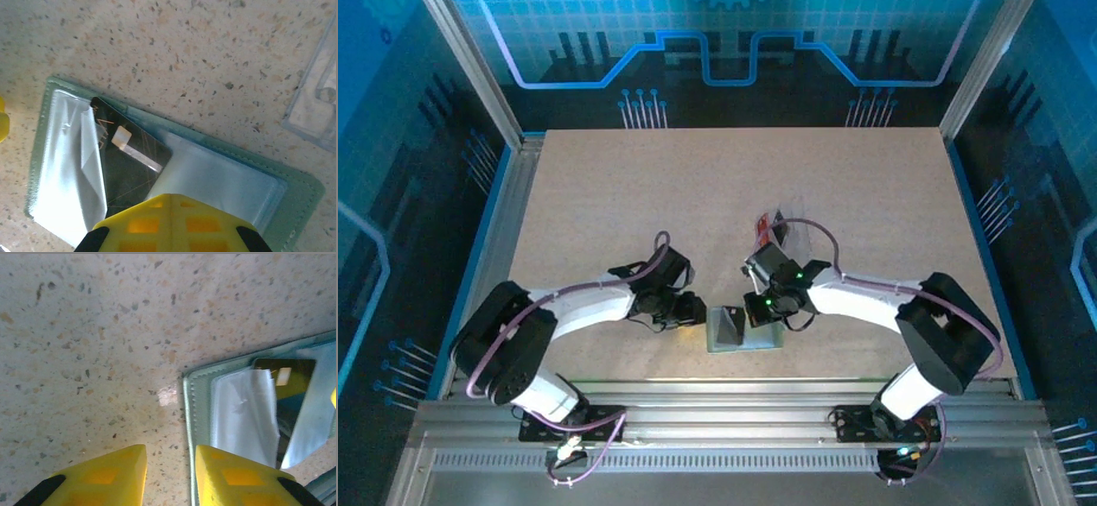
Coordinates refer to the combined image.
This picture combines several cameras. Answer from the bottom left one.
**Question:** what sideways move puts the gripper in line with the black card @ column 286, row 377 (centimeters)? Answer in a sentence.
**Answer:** Compared with the fingertips, the black card @ column 286, row 377 sits off to the side by 6.9 centimeters right.

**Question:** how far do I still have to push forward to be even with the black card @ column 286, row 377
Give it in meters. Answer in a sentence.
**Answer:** The approach depth from the fingertips to the black card @ column 286, row 377 is about 0.044 meters.

